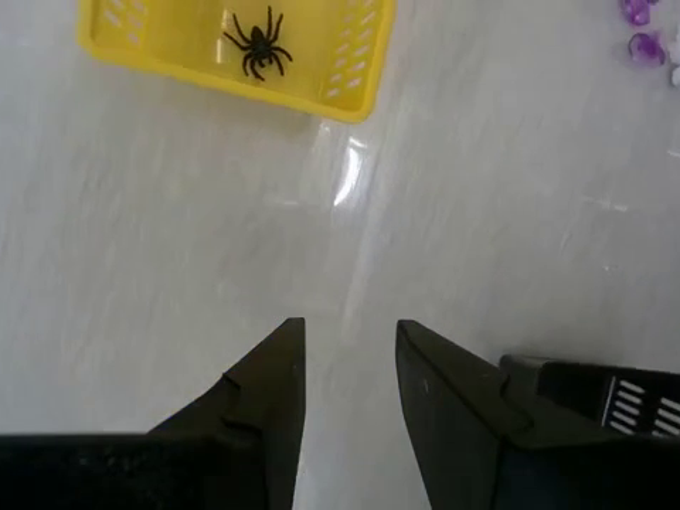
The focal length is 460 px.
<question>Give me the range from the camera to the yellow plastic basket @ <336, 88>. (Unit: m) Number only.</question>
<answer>0.218</answer>
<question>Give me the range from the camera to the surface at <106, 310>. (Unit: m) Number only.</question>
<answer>0.226</answer>
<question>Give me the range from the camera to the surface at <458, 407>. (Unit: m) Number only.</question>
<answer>0.073</answer>
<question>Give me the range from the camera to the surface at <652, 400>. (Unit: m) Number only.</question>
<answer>0.283</answer>
